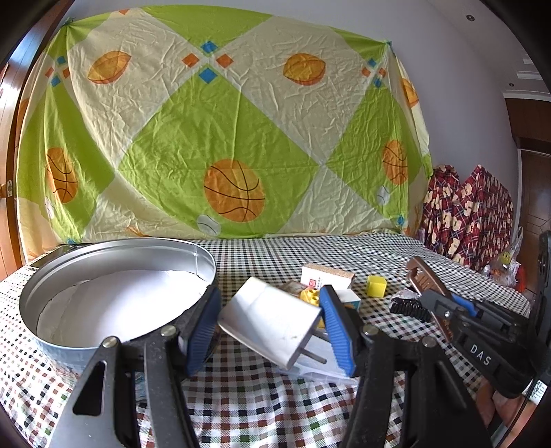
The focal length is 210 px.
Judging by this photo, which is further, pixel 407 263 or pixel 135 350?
pixel 407 263

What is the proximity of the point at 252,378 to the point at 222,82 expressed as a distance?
1.927 feet

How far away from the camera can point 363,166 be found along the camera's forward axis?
589 mm

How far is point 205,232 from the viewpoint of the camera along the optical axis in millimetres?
544

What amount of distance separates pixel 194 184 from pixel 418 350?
0.51 m

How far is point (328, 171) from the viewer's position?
56.3cm

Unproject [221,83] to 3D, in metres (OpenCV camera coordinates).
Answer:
(-0.120, -0.385, 0.421)

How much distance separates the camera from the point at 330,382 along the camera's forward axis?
0.15 m

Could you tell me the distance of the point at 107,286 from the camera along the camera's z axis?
254 mm

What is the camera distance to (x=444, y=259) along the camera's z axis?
0.45 meters

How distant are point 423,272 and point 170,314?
0.947 ft

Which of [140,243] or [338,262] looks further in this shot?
[338,262]

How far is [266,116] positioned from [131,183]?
385 mm

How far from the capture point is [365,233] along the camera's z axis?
25.21 inches

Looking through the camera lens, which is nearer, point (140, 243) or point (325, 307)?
point (325, 307)

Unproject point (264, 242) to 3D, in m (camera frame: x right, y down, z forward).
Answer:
(-0.013, 0.017, 0.551)

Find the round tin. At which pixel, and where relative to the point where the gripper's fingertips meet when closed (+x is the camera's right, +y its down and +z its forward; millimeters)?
(113, 272), offset (-274, 30, 163)

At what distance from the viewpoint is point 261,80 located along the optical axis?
0.45m
